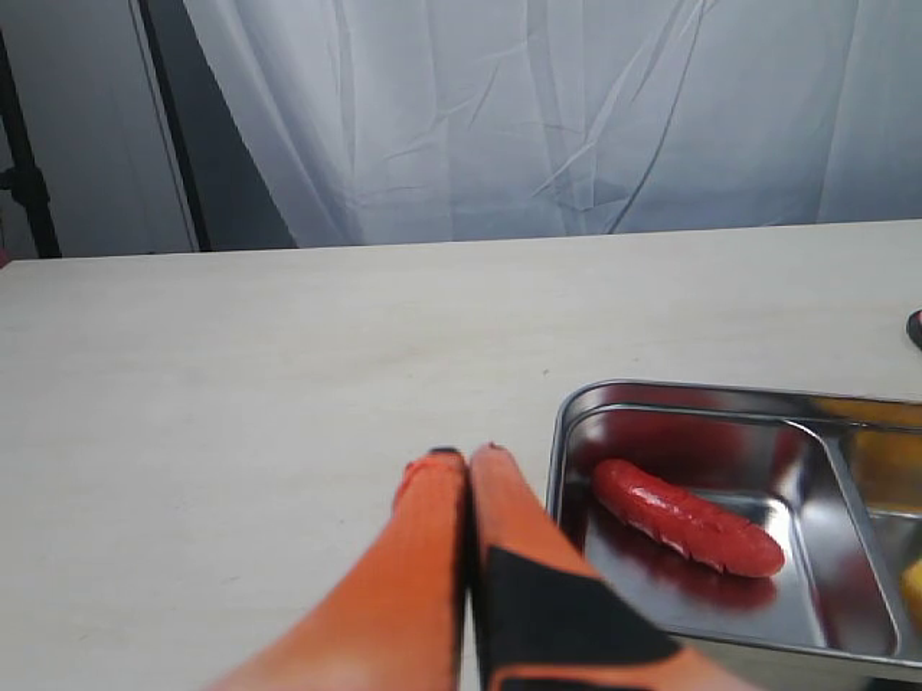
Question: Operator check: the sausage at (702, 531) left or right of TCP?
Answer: right

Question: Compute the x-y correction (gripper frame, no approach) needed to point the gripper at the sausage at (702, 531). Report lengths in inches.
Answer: 4.5 right; 5.7 down

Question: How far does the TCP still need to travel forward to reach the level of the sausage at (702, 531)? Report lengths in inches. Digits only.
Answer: 7.1

